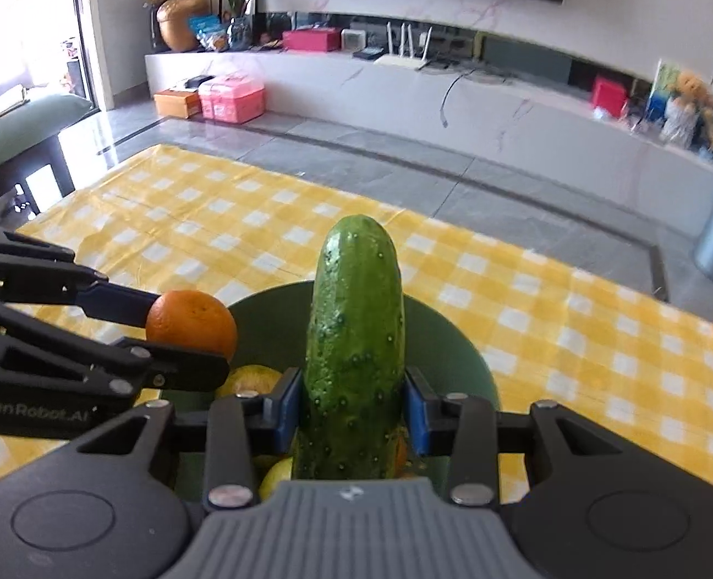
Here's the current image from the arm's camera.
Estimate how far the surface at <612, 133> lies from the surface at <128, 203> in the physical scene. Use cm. Roughly 149.9 centimetres.
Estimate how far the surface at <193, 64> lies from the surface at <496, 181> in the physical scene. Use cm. Roughly 170.8 centimetres.
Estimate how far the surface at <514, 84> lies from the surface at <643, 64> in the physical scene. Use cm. Roughly 57.7 centimetres.
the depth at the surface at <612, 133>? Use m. The depth is 1.208 metres.
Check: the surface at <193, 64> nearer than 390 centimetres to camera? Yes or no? yes
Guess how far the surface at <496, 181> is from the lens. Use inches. The camera is 56.0 inches from the surface at <496, 181>.
